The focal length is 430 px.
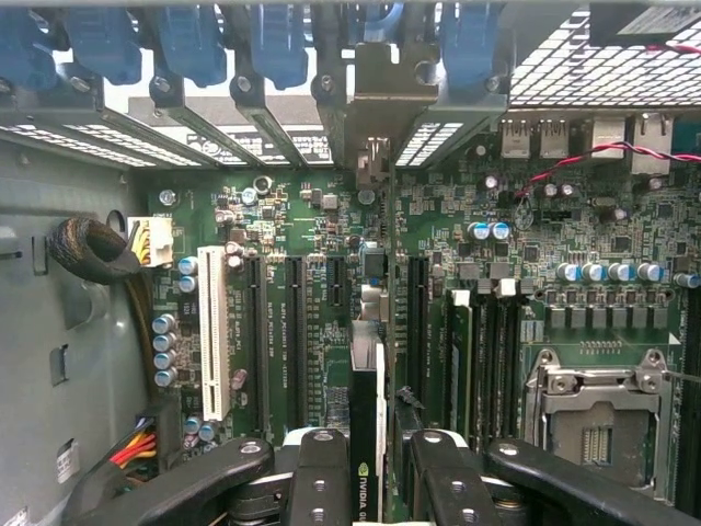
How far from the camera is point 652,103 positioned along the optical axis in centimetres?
17.2

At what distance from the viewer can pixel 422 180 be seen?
215 mm

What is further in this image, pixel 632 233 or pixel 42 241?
pixel 632 233

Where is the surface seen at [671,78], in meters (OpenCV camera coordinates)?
(0.108, -0.064, 0.143)

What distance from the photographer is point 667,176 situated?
213 millimetres

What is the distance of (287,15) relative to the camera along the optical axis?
9.0cm

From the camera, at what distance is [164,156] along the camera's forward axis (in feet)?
0.587

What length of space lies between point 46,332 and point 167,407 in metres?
0.074

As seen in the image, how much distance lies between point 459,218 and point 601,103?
7.6 cm

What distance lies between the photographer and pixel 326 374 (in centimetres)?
22.4

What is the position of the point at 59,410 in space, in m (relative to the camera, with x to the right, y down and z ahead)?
(-0.111, 0.055, 0.163)

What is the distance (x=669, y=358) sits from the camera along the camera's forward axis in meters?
0.221

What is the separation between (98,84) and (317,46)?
0.056 meters

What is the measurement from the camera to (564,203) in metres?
0.213

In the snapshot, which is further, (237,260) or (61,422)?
(237,260)

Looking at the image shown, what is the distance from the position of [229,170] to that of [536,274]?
0.535ft

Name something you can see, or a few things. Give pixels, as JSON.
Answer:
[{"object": "gpu", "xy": [368, 385]}]
